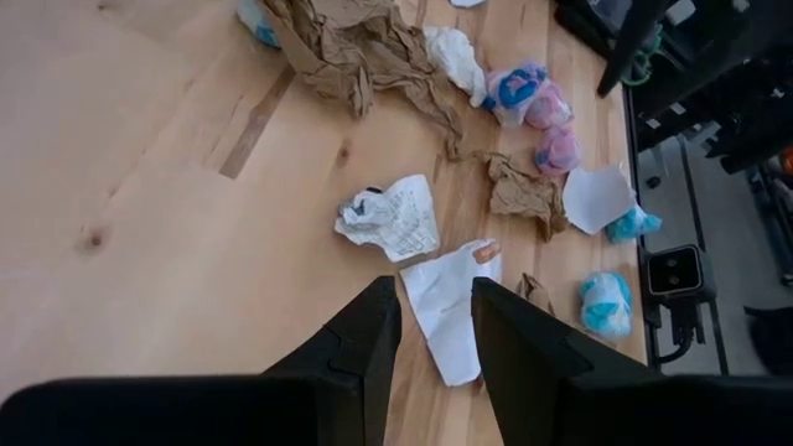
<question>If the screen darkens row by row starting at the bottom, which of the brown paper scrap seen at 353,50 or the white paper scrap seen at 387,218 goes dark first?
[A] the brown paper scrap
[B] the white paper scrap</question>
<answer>[B] the white paper scrap</answer>
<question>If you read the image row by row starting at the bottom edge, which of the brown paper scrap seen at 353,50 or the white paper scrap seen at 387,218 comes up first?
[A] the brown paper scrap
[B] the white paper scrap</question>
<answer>[B] the white paper scrap</answer>
